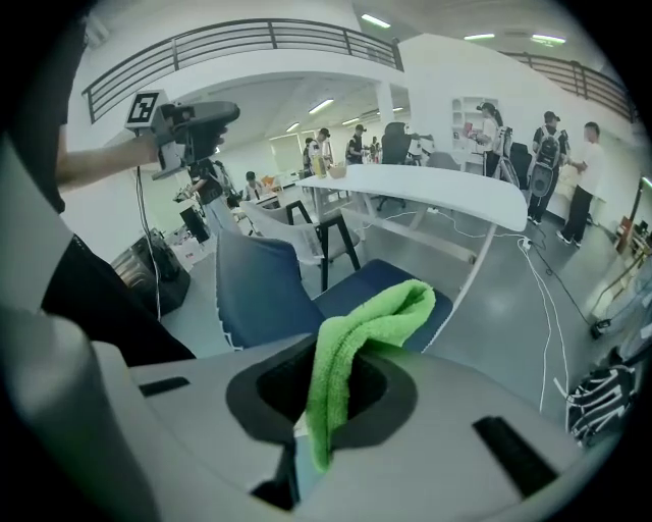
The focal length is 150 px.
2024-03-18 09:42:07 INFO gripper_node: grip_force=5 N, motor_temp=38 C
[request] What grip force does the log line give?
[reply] 5 N
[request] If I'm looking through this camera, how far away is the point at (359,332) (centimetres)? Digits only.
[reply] 7.9
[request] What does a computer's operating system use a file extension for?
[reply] To identify the file's type
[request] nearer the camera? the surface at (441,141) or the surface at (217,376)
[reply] surface at (217,376)
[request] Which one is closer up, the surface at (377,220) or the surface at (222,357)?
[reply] surface at (222,357)
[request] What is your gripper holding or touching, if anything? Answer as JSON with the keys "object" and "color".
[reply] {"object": "cloth", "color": "green"}
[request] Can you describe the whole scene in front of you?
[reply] You are in a bright, white-walled indoor space with a grey floor, a railed balcony above, and several people standing in the background. Chairs are gathered around a white table, and white cables run across the floor. On the left, someone's arm is holding up a grey device with a black-and-white square marker on it.
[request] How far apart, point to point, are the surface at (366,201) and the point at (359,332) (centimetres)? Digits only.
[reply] 96.3
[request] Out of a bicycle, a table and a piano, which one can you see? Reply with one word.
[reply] Table
